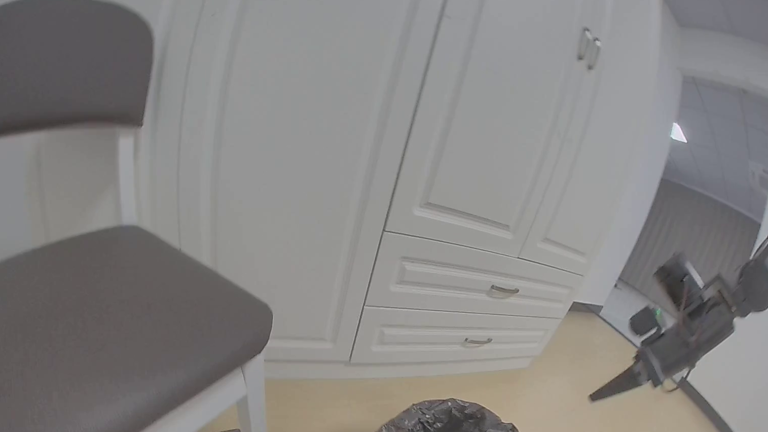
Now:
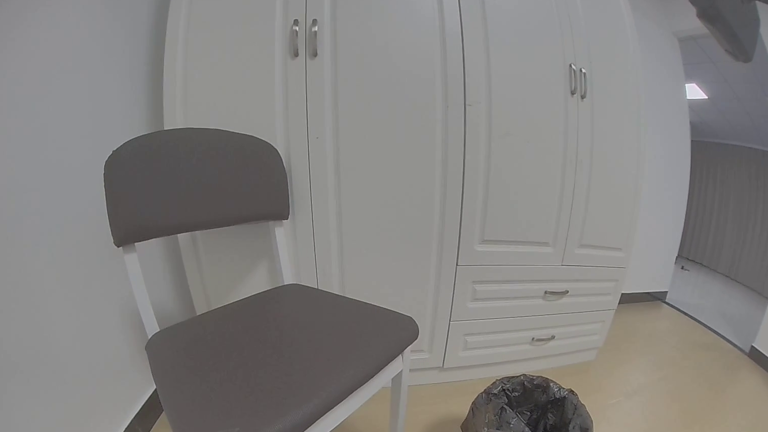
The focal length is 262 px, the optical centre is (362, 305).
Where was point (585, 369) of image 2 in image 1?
[514, 378]
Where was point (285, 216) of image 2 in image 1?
[138, 120]
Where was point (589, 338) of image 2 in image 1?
[527, 346]
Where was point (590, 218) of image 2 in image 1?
[562, 209]
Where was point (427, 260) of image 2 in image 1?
[342, 216]
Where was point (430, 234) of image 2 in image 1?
[352, 177]
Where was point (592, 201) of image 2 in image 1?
[570, 190]
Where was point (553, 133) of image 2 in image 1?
[546, 93]
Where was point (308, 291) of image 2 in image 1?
[140, 236]
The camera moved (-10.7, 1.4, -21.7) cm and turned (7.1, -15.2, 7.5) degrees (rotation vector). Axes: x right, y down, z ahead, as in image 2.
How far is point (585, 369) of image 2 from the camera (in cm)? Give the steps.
In image 1: (514, 378)
Lens distortion: too large to triangulate
Depth ≈ 90.5 cm
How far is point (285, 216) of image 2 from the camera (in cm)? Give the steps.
In image 1: (138, 120)
Lens distortion: too large to triangulate
Depth ≈ 60.1 cm
